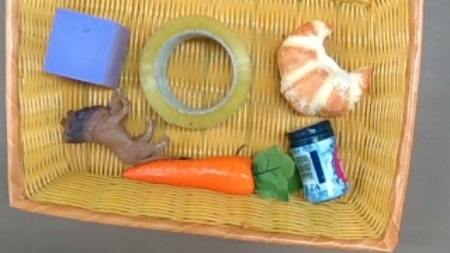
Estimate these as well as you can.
Q: In a horizontally flipped print of this photo, which half, left or right, should you tell a friend to check for the croissant?
A: left B: right
A: A: left
Q: Which side of the croissant, right or left in the image, would need padding to protect it from a sideways knock against the smooth purple cube at (89, 45)?
A: left B: right
A: A: left
Q: When swapping the smooth purple cube at (89, 45) and the carrot, which object travels toward the left of the frame: the smooth purple cube at (89, 45) or the carrot?
A: the carrot B: the smooth purple cube
A: A: the carrot
